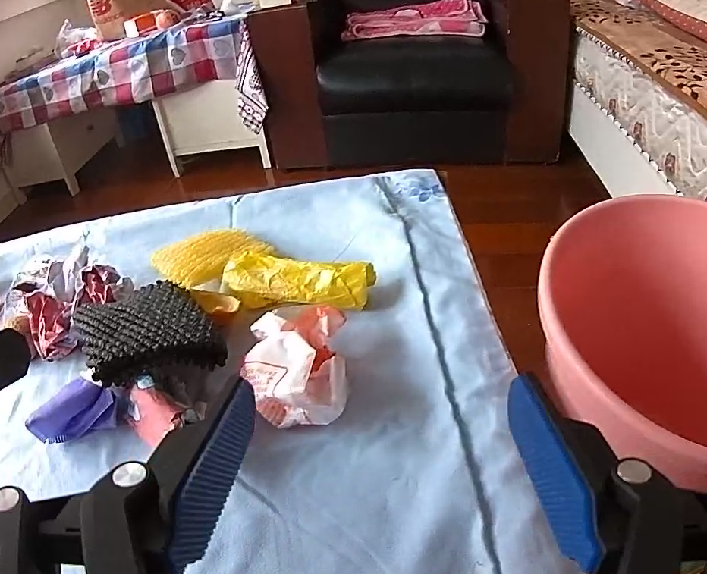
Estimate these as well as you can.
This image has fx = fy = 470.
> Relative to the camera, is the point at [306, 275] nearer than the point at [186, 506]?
No.
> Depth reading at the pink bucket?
The depth is 32.2 cm.
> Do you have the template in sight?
No.
